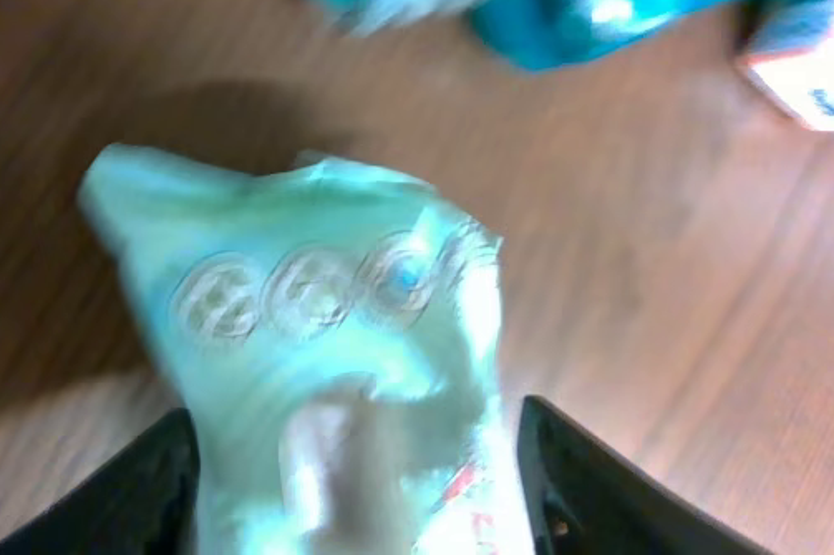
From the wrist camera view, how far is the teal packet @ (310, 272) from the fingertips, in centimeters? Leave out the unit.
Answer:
3.4
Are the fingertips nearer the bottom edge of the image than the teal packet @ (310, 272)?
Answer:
yes
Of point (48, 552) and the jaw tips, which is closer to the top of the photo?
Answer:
the jaw tips
